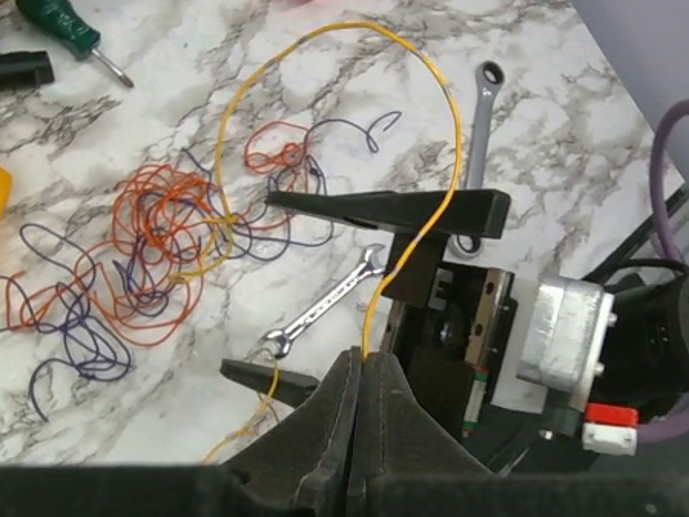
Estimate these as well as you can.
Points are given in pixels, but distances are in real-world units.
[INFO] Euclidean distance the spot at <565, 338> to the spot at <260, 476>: 16.7cm
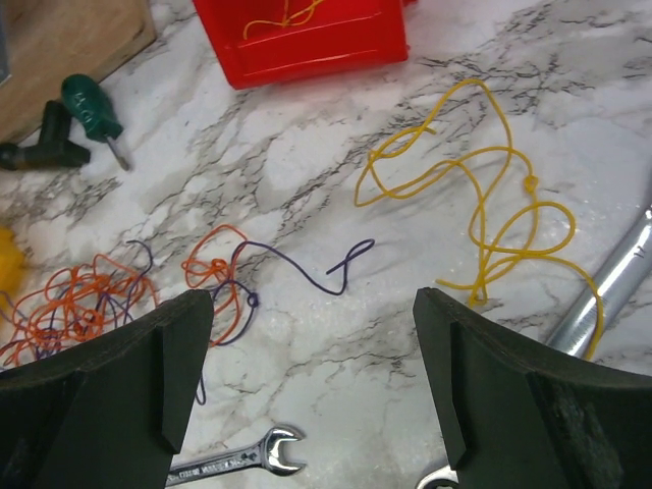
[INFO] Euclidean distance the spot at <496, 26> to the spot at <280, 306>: 21.5cm
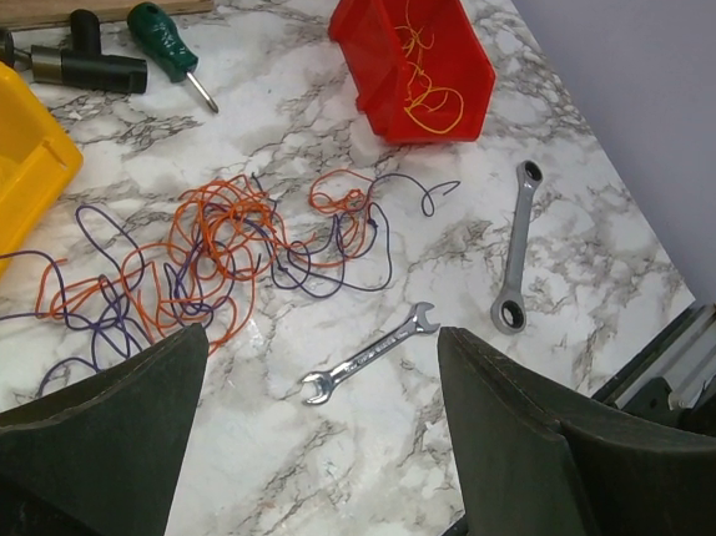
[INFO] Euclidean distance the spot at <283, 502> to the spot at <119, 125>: 29.9cm
